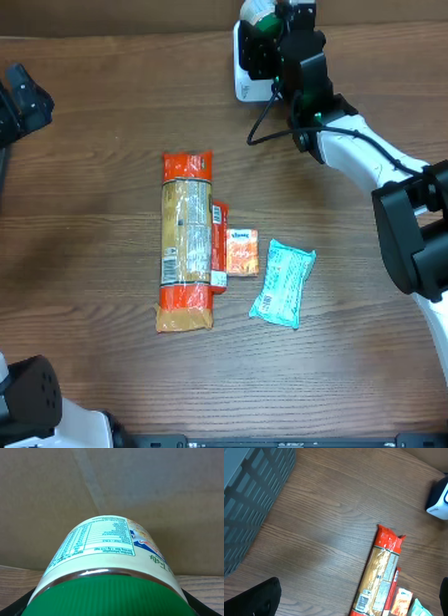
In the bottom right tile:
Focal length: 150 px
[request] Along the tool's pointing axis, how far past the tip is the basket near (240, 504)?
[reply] Around 13.0 cm.
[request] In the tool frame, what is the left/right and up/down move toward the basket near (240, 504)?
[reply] Left by 16.1 cm, up by 1.6 cm.
